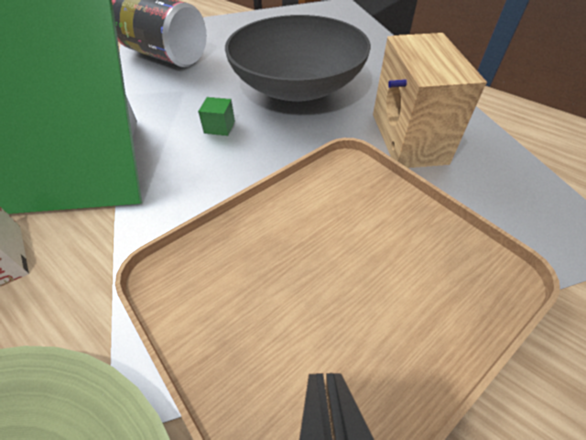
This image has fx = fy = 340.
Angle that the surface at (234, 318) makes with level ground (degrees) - 0°
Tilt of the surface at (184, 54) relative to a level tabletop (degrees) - 90°
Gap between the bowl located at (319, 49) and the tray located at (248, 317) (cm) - 5.6 centimeters
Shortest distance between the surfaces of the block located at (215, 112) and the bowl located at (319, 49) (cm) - 2.4 centimeters
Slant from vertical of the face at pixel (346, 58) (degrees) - 45°
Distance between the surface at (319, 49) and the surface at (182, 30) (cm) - 17.3 centimeters
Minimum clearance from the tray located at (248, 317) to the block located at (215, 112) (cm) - 8.9 centimeters
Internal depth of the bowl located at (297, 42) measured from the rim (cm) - 5.0 centimeters
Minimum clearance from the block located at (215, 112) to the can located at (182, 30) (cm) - 11.4 centimeters
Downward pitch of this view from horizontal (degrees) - 51°
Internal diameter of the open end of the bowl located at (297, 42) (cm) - 15.6 centimeters
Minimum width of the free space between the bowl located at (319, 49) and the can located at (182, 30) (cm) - 6.8 centimeters
